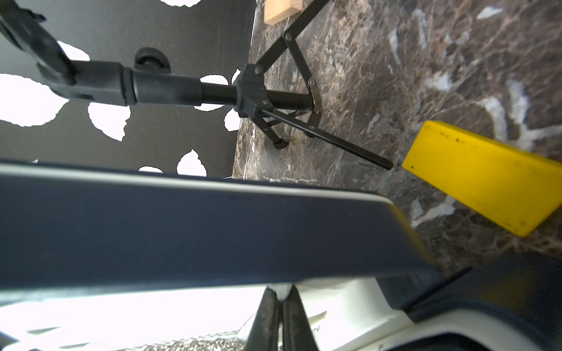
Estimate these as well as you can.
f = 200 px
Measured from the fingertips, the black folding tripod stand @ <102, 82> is 141 mm away.
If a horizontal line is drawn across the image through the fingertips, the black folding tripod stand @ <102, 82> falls above it.
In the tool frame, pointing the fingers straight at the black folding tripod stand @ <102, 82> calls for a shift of 98 mm left and 85 mm up.
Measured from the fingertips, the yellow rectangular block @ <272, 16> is 294 mm away.
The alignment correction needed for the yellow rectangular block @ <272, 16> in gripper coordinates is 10 mm left and 151 mm up.
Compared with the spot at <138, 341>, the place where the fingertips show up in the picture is higher.
